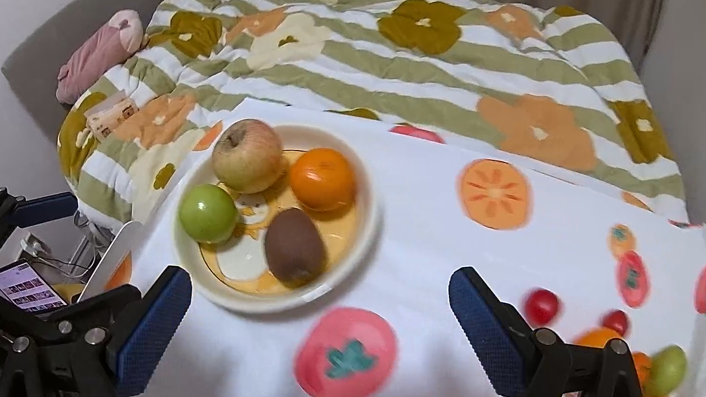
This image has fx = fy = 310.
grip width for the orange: 0.057 m
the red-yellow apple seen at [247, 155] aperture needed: 0.069 m
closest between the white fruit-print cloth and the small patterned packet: the white fruit-print cloth
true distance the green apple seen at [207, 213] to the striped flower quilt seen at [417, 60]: 0.655 m
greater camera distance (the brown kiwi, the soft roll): the soft roll
